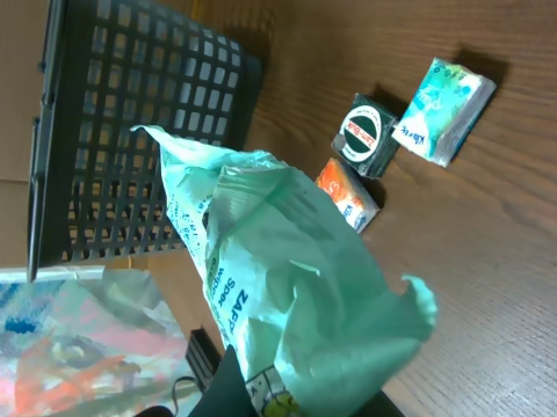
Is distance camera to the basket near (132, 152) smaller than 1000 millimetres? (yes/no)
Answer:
yes
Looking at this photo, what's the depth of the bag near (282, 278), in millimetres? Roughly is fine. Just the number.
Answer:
76
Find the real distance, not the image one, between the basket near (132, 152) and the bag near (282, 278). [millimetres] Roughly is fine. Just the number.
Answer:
475
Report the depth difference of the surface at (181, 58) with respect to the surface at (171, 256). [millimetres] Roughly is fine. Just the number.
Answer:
-358
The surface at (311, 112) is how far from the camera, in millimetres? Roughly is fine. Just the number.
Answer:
474
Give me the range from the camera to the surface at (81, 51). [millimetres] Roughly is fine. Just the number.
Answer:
412
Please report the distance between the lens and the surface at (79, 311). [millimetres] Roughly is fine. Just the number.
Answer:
937
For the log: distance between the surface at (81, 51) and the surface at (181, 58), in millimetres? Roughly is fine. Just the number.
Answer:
119
